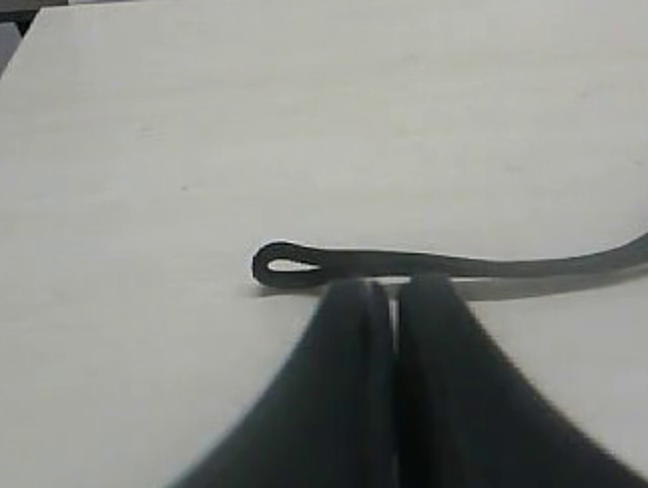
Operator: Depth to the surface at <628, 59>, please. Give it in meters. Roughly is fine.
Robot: Looks like 0.56 m.
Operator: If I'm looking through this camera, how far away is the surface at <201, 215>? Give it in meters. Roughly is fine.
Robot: About 0.48 m.
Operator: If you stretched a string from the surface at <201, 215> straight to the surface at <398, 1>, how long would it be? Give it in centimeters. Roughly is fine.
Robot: Straight line: 25 cm.
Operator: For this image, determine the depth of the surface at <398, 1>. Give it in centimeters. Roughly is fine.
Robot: Looks like 65 cm.
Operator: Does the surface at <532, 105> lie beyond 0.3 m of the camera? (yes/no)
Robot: Yes
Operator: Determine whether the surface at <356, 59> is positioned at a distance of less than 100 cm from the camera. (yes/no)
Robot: Yes
